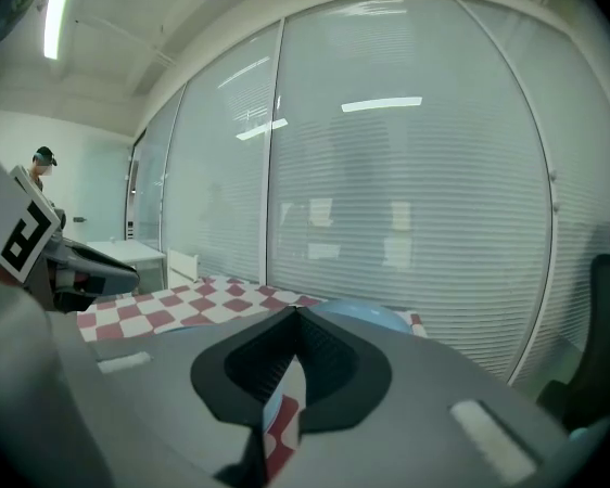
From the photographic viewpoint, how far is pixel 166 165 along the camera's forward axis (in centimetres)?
98.4

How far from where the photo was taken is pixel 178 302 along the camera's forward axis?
424mm

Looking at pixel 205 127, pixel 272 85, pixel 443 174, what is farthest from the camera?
pixel 205 127

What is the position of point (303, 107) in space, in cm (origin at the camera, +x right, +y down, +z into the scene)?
(-0.4, -52.9, 51.9)

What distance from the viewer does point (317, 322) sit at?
88 millimetres

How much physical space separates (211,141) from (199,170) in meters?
0.183

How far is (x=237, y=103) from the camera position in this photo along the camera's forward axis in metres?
0.648

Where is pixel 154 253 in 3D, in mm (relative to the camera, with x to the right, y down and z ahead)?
(-1135, 92, 984)

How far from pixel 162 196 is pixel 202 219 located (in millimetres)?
654

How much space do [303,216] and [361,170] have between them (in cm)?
24.8

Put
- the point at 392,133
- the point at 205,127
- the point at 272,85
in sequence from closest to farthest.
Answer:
the point at 392,133 → the point at 272,85 → the point at 205,127

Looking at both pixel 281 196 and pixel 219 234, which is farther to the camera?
pixel 219 234

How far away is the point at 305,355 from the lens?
0.096 meters

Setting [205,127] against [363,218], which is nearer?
[363,218]

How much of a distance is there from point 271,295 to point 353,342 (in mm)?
519

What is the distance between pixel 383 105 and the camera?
40.9 cm

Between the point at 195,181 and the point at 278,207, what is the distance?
0.616 metres

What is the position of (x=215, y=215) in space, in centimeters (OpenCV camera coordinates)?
(-45.0, -14.0, 75.3)

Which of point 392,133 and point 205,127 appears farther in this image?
point 205,127

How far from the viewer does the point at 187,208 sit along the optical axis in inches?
33.90

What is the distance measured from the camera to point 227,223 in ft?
2.370

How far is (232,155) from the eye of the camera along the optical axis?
0.677 meters

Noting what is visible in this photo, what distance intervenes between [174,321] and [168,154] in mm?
1353
